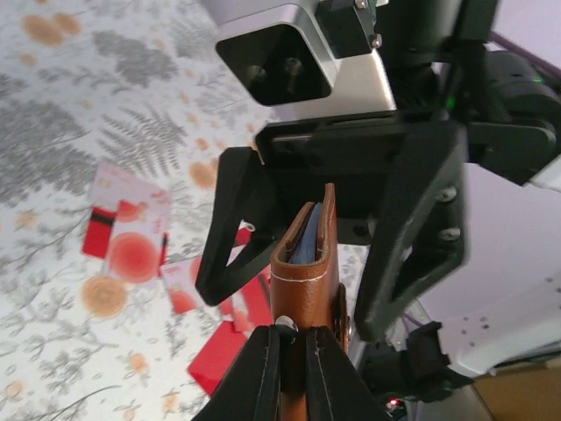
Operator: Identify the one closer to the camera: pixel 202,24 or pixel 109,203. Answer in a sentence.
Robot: Between pixel 202,24 and pixel 109,203, the lens is nearest to pixel 109,203.
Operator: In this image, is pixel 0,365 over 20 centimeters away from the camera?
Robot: yes
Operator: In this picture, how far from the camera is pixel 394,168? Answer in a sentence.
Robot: The camera is separated from pixel 394,168 by 14.5 centimeters.
